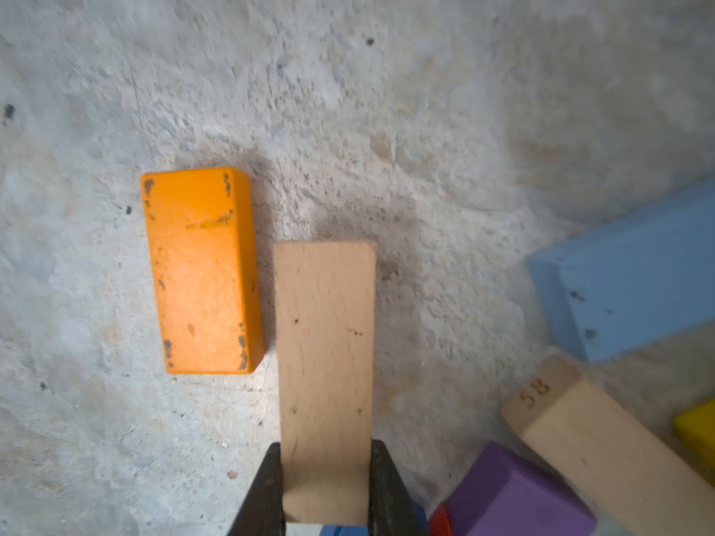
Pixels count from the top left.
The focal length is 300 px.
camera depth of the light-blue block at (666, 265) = 0.083 m
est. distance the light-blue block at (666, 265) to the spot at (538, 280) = 0.026 m
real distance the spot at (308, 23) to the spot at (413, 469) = 0.139 m
